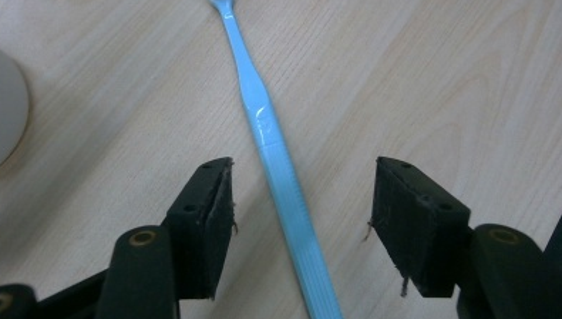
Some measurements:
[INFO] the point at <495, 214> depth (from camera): 0.14 meters
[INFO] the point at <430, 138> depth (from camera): 0.15 meters
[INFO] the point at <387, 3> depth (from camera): 0.15 meters
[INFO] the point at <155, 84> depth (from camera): 0.14 meters
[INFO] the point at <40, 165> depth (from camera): 0.13 meters
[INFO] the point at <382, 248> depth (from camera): 0.14 meters
